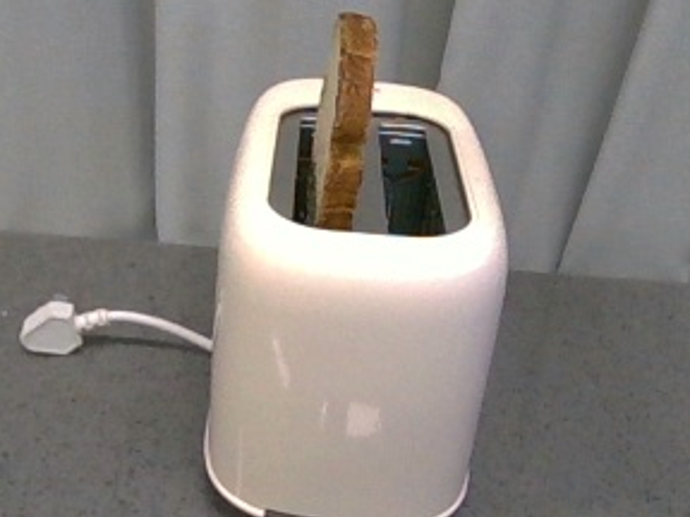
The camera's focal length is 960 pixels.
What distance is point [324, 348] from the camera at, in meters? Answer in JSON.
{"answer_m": 0.410}

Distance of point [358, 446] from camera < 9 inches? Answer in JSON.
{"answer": false}

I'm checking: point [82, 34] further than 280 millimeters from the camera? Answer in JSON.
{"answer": true}

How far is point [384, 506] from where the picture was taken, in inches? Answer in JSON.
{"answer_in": 17.8}

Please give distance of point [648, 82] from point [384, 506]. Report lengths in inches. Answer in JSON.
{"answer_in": 13.9}

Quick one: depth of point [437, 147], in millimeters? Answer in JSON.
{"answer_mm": 508}

